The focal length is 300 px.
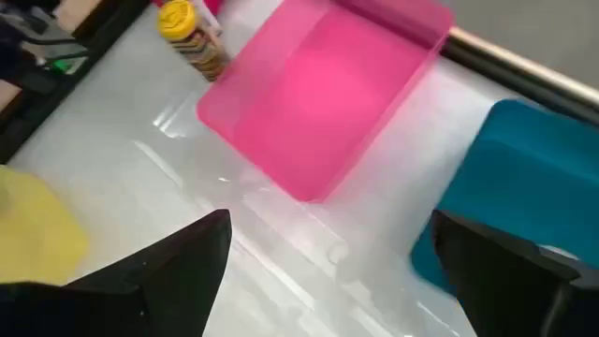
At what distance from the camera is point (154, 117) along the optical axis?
17.78 inches

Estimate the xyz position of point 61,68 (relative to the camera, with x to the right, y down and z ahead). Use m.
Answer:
(-0.397, -0.165, 0.490)

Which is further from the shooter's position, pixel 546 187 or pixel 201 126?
pixel 201 126

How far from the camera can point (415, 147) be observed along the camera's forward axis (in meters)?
0.35

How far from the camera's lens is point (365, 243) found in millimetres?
334

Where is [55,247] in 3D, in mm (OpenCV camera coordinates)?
(-320, 100, 386)

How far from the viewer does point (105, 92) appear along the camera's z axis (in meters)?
0.49

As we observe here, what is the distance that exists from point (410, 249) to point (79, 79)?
576mm

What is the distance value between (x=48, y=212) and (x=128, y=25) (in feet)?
1.07

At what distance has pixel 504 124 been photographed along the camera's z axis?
30.1 cm

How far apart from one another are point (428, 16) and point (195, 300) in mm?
357

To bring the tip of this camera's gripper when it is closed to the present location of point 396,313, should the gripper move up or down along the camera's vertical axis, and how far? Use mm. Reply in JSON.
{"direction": "down", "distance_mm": 128}

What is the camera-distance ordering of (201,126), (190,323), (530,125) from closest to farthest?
(190,323), (530,125), (201,126)

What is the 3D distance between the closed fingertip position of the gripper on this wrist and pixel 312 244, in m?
0.25

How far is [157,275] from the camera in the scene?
6.3 centimetres

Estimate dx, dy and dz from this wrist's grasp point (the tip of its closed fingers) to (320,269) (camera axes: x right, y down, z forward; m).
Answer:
(0.007, 0.092, 0.230)

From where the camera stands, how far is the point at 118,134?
1.510 feet

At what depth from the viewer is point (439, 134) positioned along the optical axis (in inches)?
13.63

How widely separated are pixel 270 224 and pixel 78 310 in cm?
32.5

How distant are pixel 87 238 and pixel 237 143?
252 mm

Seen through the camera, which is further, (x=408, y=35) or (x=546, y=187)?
(x=408, y=35)

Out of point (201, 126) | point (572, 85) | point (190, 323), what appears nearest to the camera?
point (190, 323)

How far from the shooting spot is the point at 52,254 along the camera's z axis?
15.09 inches

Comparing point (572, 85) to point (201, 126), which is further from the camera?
point (201, 126)

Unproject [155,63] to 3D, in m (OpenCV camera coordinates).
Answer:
(-0.237, -0.170, 0.481)

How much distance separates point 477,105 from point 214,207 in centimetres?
33.8

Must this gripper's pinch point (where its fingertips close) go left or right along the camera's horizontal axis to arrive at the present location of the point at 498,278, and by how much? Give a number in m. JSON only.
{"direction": "right", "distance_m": 0.037}
